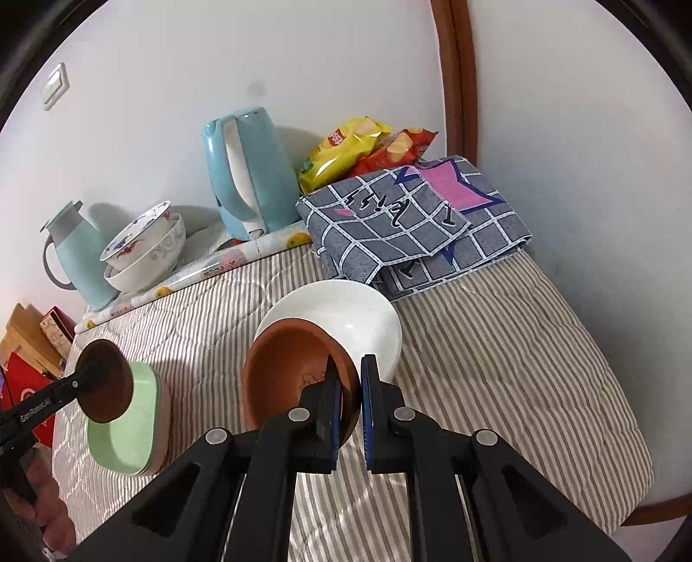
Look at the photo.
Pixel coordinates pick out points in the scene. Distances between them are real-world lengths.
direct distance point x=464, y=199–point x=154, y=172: 0.567 metres.
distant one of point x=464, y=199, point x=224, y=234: Point x=224, y=234.
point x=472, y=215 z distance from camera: 0.314 metres.
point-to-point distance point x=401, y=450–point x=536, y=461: 0.194 metres.
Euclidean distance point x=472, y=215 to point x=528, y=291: 0.122 metres.
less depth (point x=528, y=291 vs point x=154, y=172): Point x=528, y=291.
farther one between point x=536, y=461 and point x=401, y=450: Point x=536, y=461.
